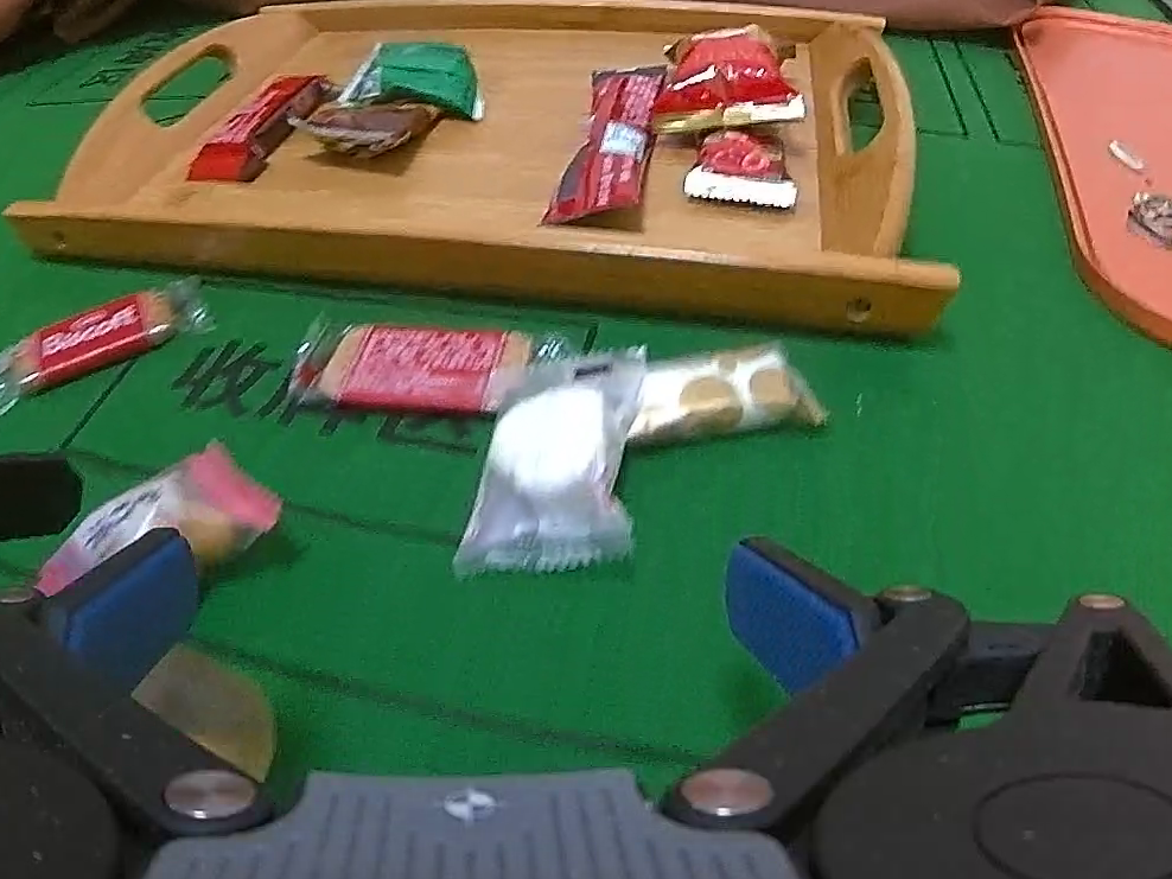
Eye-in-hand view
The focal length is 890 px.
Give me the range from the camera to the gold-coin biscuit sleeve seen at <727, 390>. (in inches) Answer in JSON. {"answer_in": 9.5}
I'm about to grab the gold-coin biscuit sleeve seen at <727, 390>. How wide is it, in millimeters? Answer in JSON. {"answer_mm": 24}
